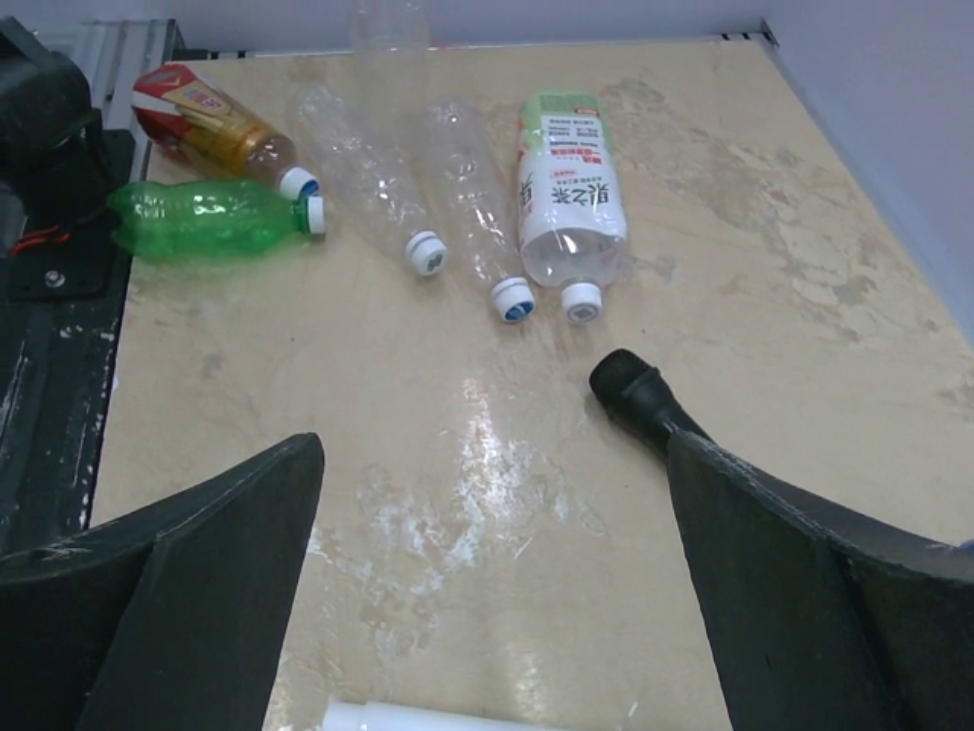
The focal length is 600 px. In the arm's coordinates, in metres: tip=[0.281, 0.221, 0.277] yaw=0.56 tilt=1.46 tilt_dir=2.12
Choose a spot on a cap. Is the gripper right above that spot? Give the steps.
Cap: pixel (512, 297)
Going straight down, the gripper lands at: (464, 635)
Offset right in the image ≈ 0.027 m
Offset up in the image ≈ 0.238 m
Image right, in the arm's axes = (cos(yaw), sin(yaw)) = (cos(0.56), sin(0.56)) = (0.847, 0.531)
Image up, in the arm's axes = (-sin(yaw), cos(yaw)) = (-0.531, 0.847)
Move = offset right · image right + offset up · image up = 0.027 · (0.847, 0.531) + 0.238 · (-0.531, 0.847) = (-0.104, 0.216) m
Target = tip + move = (0.281, 0.221) + (-0.104, 0.216) = (0.177, 0.437) m
Length of the move = √((-0.104)² + 0.216²) = 0.240 m
Lined up (within 0.02 m)? 0.240 ≥ 0.02, so no
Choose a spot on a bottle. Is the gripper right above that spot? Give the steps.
Bottle: pixel (207, 217)
Going straight down, the gripper lands at: (464, 635)
Offset right in the image ≈ -0.221 m
Offset up in the image ≈ 0.304 m
Image right, in the arm's axes = (cos(yaw), sin(yaw)) = (cos(0.56), sin(0.56)) = (0.847, 0.531)
Image up, in the arm's axes = (-sin(yaw), cos(yaw)) = (-0.531, 0.847)
Move = offset right · image right + offset up · image up = -0.221 · (0.847, 0.531) + 0.304 · (-0.531, 0.847) = (-0.349, 0.140) m
Target = tip + move = (0.281, 0.221) + (-0.349, 0.140) = (-0.068, 0.361) m
Length of the move = √((-0.349)² + 0.140²) = 0.376 m
Lined up (within 0.02 m)? 0.376 ≥ 0.02, so no
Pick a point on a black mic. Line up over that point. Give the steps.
Black mic: pixel (630, 389)
Going straight down, the gripper lands at: (464, 635)
Offset right in the image ≈ 0.107 m
Offset up in the image ≈ 0.152 m
Image right, in the arm's axes = (cos(yaw), sin(yaw)) = (cos(0.56), sin(0.56)) = (0.847, 0.531)
Image up, in the arm's axes = (-sin(yaw), cos(yaw)) = (-0.531, 0.847)
Move = offset right · image right + offset up · image up = 0.107 · (0.847, 0.531) + 0.152 · (-0.531, 0.847) = (0.010, 0.186) m
Target = tip + move = (0.281, 0.221) + (0.010, 0.186) = (0.291, 0.407) m
Length of the move = √(0.010² + 0.186²) = 0.186 m
Lined up already (within 0.02 m)? 0.186 ≥ 0.02, so no
